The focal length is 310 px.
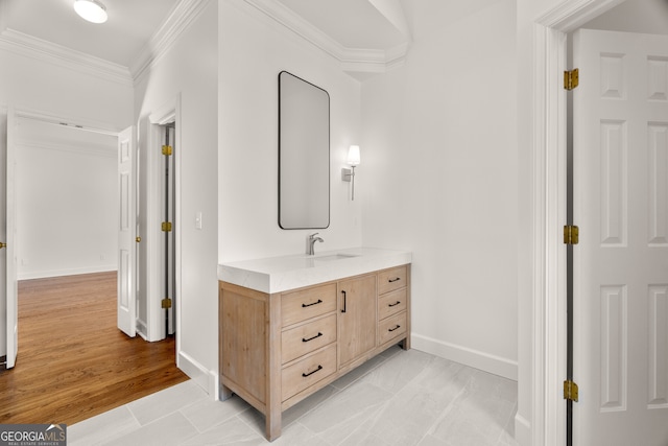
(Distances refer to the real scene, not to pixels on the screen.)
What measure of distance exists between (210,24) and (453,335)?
10.1 ft

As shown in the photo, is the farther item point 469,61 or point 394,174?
point 394,174

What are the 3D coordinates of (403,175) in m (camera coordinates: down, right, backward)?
(-0.45, 0.67, -2.93)

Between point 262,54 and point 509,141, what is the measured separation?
78.1 inches

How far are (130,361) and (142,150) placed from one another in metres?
2.00

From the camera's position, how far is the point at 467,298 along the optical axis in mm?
2566

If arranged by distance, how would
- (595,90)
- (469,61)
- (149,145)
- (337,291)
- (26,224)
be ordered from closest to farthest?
(595,90), (337,291), (469,61), (149,145), (26,224)

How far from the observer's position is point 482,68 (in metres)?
2.44

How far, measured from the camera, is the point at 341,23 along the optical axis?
2.59m

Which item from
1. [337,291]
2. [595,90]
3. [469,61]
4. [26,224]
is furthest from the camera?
[26,224]

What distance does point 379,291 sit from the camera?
8.20 ft

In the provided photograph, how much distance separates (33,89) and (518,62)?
3.99m

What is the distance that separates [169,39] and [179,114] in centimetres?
74

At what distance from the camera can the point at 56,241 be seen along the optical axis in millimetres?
6203

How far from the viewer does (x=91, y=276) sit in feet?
20.5

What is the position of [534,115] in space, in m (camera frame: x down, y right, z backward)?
(-0.56, 1.04, -1.59)

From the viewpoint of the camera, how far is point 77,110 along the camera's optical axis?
307 centimetres

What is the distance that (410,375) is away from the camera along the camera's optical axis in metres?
2.37

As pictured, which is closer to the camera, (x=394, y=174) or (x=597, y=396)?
(x=597, y=396)

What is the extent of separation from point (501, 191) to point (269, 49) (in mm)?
2101

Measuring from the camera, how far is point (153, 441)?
5.45ft

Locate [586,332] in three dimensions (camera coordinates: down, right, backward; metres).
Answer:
(0.55, 1.27, -1.55)

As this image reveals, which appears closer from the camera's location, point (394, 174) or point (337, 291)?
point (337, 291)
